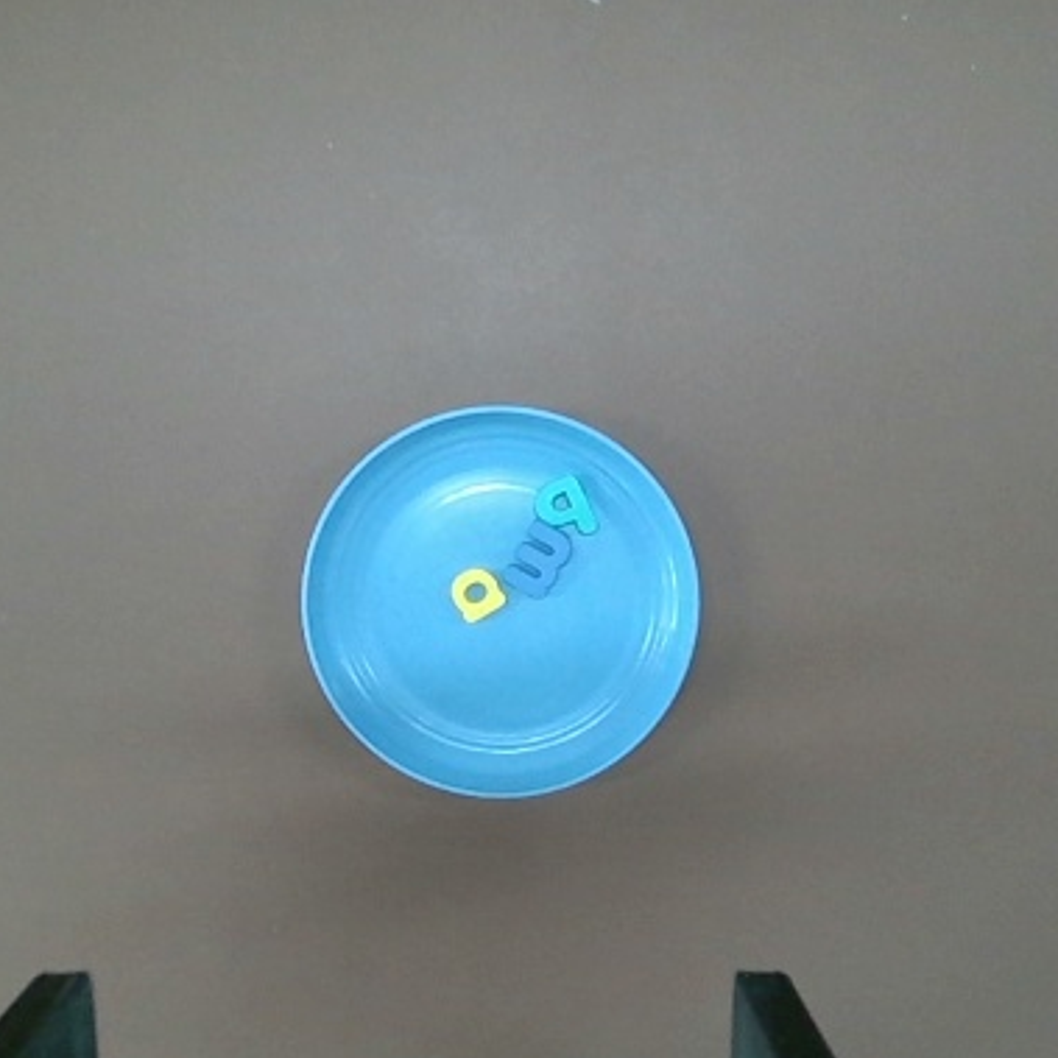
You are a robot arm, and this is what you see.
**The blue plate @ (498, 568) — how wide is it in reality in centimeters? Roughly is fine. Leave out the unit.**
20

